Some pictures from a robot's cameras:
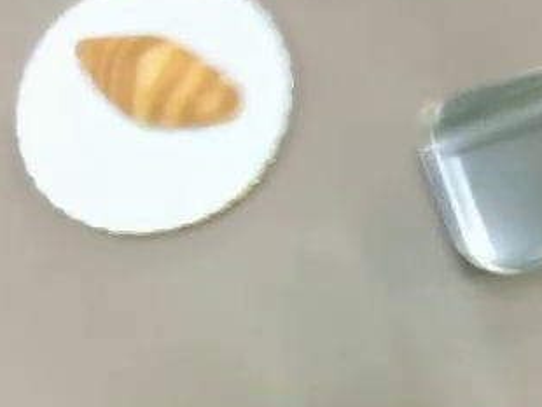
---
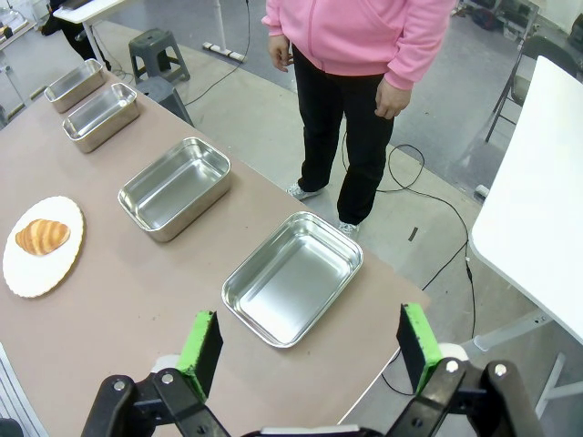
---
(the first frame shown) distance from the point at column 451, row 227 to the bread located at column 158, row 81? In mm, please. 231 mm
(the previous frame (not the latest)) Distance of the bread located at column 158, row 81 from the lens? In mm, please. 450 mm
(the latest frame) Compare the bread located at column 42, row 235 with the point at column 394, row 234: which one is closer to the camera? the bread located at column 42, row 235
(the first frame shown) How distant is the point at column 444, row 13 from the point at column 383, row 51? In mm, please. 65 mm
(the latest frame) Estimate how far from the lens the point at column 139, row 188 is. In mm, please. 543 mm
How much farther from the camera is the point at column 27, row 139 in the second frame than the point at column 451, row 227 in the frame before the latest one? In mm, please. 281 mm
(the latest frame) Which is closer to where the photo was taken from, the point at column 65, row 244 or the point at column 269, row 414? the point at column 269, row 414
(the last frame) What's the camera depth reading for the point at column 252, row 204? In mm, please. 559 mm
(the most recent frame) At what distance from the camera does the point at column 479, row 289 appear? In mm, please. 1374 mm
